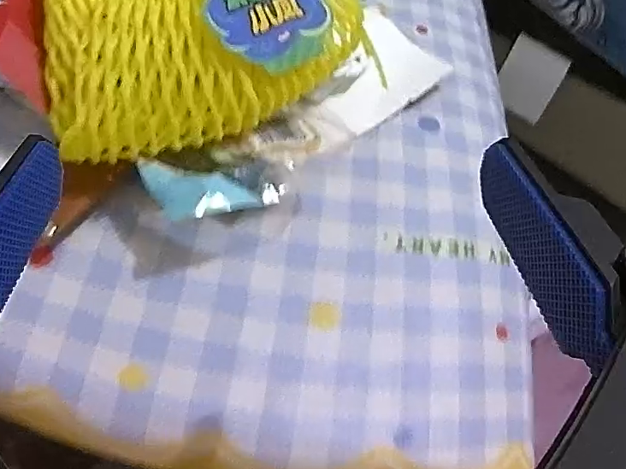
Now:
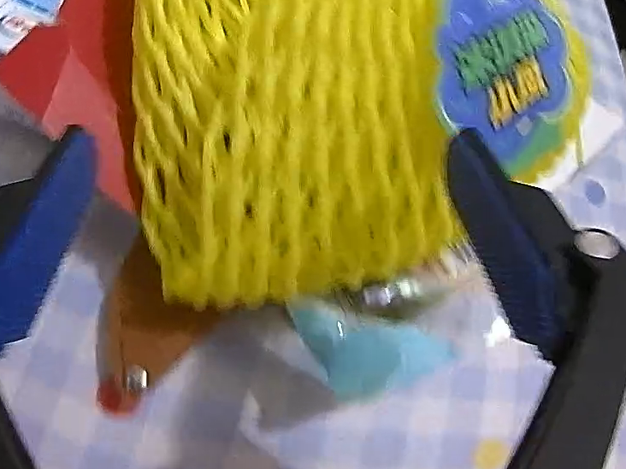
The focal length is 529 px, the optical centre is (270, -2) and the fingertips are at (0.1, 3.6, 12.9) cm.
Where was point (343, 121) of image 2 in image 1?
[152, 32]
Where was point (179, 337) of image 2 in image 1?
[80, 201]
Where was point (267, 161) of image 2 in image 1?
[110, 59]
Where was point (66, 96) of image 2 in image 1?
[5, 45]
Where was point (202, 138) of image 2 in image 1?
[80, 56]
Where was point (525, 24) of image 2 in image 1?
out of view
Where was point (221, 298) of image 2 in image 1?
[92, 152]
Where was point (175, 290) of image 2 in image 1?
[63, 149]
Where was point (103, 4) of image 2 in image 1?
out of view
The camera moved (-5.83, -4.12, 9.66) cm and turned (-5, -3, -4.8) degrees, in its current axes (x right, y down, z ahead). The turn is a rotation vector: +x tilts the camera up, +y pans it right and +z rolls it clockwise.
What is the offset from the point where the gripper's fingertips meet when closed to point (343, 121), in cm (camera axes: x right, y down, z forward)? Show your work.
Match in image 1: (152, 32)
Lens distortion: small
Corrected for the turn = (152, 32) rotated by (5, 3, 4.8) degrees = (180, -23)
Disparity in x = 180 - 343 = -163 px
Pixels from centre = 180 - 270 = -90 px
Depth = (focal length × move right - pixels from centre × move ahead) / disparity = (529 × (-5.83) - (-90) × 9.66) / (-163) = (-3084.07 - (-869.4)) / (-163) = -2214.67 / (-163) = 13.6 cm
Right of the camera = (x - centre x) × depth / focal length = (343 - 270) × 13.6 / 529 = 1.9 cm
Down from the camera = (y - centre y) × depth / focal length = (121 - (-2)) × 13.6 / 529 = 3.2 cm
Offset = (right, down, depth) - fingertips = (1.9, 3.2, 13.6) - (0.1, 3.6, 12.9) = (1.8, -0.4, 0.7) cm
Between the fingers? maybe
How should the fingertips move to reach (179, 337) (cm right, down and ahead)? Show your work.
Match in image 1: (80, 201)
Lens distortion: too large to triangulate
Estimated depth ≈ 14.7 cm
Right of the camera ≈ -3.0 cm
Down from the camera ≈ 11.2 cm
Offset = (right, down, depth) - fingertips = (-3.0, 11.2, 14.7) - (0.1, 3.6, 12.9) = (-3.1, 7.6, 1.8) cm
Between the fingers? no
